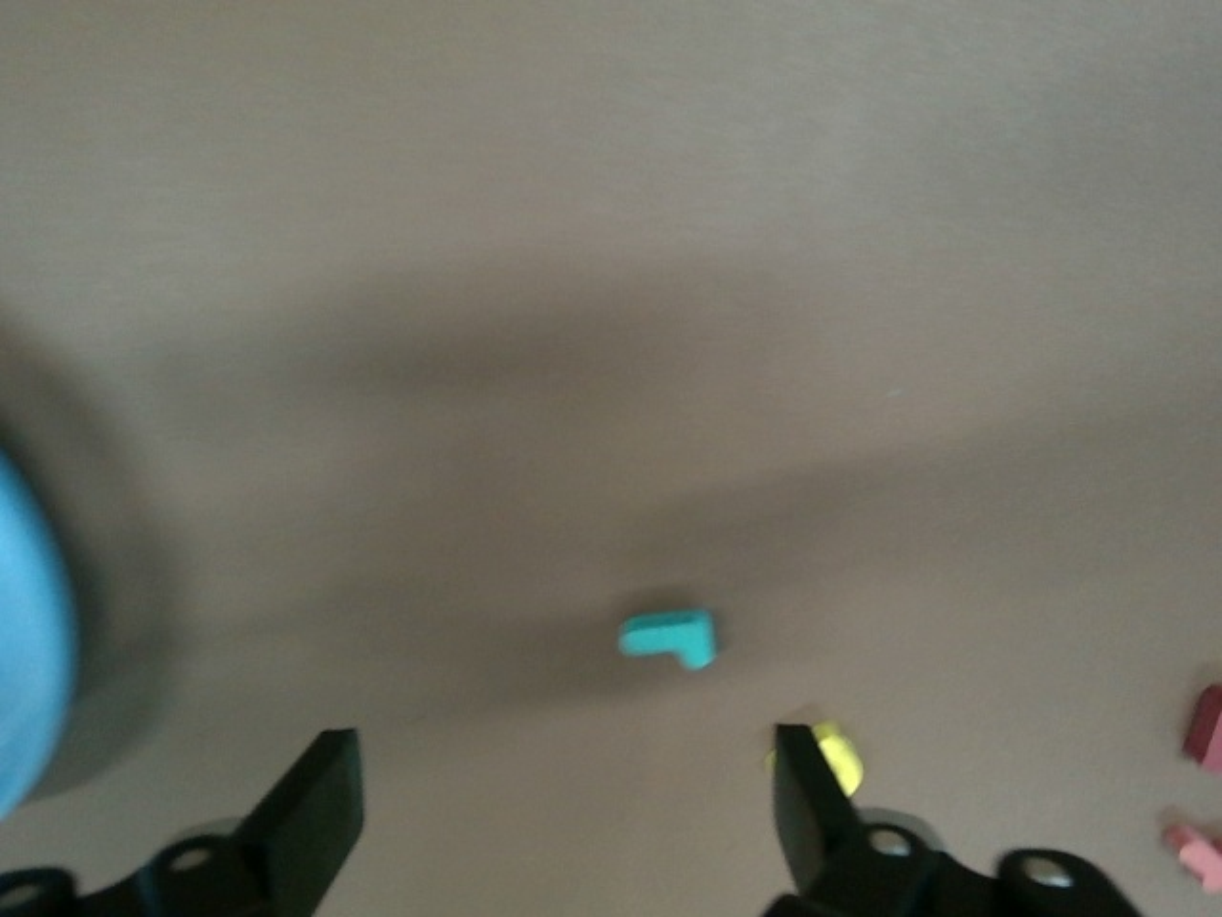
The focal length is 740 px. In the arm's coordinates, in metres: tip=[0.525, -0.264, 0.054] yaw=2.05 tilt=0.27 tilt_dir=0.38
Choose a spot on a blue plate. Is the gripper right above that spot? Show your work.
Blue plate: at (35, 591)
Spot straight below the gripper: (588, 599)
Offset right in the picture: about -0.153 m
Offset up in the picture: about 0.014 m
Picture right, in the arm's axes = (cos(yaw), sin(yaw)) = (cos(2.05), sin(2.05)) = (-0.461, 0.887)
Picture up, in the arm's axes = (-sin(yaw), cos(yaw)) = (-0.887, -0.461)
Move = offset right * picture right + offset up * picture up = -0.153 * (-0.461, 0.887) + 0.014 * (-0.887, -0.461) = (0.058, -0.142) m
Target = tip + move = (0.525, -0.264) + (0.058, -0.142) = (0.583, -0.406) m
Distance to move = sqrt(0.058^2 + (-0.142)^2) = 0.153 m
Lined up (within 0.02 m)? 0.153 >= 0.02, so no
